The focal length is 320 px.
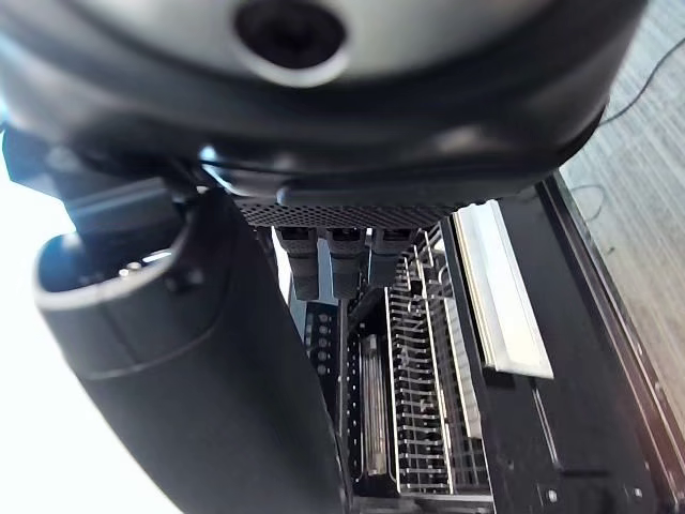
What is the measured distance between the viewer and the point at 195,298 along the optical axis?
0.05m

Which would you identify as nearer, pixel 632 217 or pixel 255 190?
pixel 255 190

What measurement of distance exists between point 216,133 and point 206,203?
13 mm

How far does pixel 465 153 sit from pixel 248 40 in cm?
3.8

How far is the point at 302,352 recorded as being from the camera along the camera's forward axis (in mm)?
76

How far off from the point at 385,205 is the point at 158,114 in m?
0.05

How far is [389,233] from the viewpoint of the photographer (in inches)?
5.75

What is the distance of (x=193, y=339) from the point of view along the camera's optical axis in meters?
0.05

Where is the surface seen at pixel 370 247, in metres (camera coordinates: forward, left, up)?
(0.170, -0.016, 0.011)

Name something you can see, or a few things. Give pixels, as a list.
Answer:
- rack (417, 364)

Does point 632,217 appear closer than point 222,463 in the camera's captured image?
No

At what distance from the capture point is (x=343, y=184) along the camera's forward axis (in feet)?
0.20

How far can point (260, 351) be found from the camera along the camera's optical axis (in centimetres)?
6.1

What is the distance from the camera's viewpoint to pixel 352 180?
60mm

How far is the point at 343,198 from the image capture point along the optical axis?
0.07 meters

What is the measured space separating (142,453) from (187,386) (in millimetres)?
17

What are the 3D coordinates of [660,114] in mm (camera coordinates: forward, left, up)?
(747, -757, 366)

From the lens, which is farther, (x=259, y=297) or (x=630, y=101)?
(x=630, y=101)
